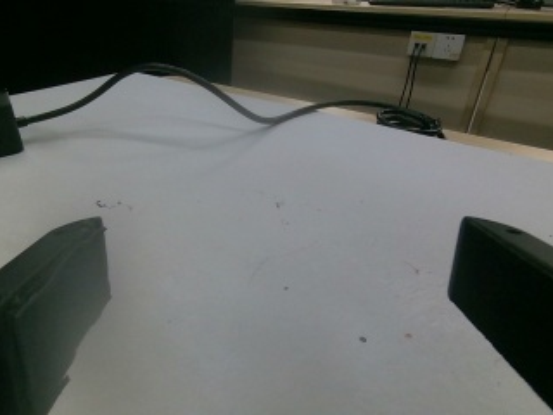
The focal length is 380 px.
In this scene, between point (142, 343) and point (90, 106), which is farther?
point (90, 106)

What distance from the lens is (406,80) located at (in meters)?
1.403

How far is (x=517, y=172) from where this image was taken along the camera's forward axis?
348mm

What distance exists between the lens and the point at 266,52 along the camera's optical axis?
162.0cm

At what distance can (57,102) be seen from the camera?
46.9 cm

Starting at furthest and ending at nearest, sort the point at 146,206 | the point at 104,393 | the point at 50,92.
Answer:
the point at 50,92
the point at 146,206
the point at 104,393

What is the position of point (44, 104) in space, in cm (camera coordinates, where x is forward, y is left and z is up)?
(46.2, 30.3, 13.4)

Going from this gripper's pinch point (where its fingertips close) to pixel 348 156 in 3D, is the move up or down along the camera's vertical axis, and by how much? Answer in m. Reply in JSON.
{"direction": "up", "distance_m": 0.056}

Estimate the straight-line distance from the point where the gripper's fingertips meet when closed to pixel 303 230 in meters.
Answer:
0.140

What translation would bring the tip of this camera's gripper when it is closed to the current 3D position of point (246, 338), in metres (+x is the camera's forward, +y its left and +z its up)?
(0.061, 0.013, -0.052)

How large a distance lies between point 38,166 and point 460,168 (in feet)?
1.223

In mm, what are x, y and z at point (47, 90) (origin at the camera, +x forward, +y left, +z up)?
(517, 334, 171)

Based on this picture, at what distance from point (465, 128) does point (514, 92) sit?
0.572ft

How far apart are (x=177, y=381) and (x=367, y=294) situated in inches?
4.18

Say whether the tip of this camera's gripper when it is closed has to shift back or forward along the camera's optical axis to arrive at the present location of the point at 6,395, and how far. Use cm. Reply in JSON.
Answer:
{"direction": "back", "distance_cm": 5.7}

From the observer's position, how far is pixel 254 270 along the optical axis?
214mm

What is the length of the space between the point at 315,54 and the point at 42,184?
1.415m

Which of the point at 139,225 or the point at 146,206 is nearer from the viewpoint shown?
the point at 139,225

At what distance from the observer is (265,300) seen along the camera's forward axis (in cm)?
19.5

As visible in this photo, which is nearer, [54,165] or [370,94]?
[54,165]

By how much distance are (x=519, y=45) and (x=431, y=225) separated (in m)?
1.265

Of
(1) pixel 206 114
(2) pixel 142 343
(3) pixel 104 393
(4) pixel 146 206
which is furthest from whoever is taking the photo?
(1) pixel 206 114

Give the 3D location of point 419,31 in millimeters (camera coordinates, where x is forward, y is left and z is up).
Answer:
(1300, -476, 590)

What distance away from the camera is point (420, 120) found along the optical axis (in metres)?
0.472

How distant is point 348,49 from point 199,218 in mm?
1382

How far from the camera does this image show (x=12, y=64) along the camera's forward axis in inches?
28.43

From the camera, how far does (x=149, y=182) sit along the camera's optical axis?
29.6 cm
